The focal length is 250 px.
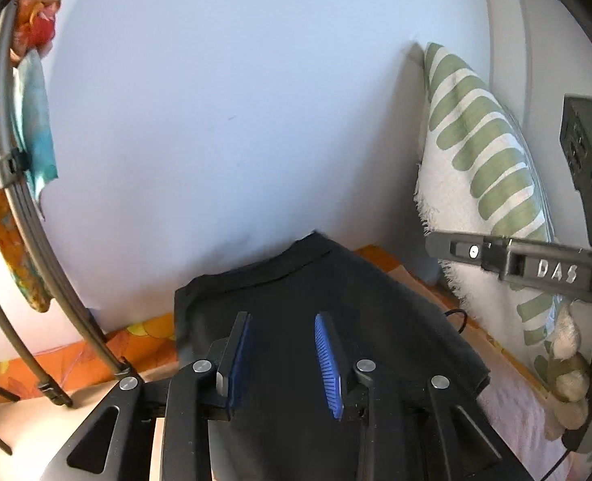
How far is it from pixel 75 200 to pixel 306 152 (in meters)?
0.29

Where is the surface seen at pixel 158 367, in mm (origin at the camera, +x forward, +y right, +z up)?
(230, -158, -144)

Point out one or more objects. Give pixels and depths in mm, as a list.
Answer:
- pale wall (228, 127): 248 mm

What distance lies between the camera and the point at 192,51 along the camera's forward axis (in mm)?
182

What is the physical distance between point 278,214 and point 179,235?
0.14m

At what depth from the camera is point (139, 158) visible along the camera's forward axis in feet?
0.68

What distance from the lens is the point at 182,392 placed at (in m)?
0.06

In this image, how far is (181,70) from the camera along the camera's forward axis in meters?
0.19

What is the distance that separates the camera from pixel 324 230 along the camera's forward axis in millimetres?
410

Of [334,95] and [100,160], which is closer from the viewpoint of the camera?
[100,160]

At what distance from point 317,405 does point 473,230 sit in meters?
0.36

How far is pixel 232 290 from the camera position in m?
0.24

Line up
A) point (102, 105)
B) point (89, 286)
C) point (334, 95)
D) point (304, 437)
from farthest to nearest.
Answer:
1. point (334, 95)
2. point (89, 286)
3. point (102, 105)
4. point (304, 437)

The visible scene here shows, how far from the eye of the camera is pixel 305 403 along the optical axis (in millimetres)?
148

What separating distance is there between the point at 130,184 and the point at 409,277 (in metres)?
0.45

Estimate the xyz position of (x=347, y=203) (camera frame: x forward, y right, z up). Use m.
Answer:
(0.410, 0.085, 0.062)

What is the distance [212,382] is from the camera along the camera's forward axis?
0.07 metres

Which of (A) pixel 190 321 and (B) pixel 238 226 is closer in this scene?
(A) pixel 190 321
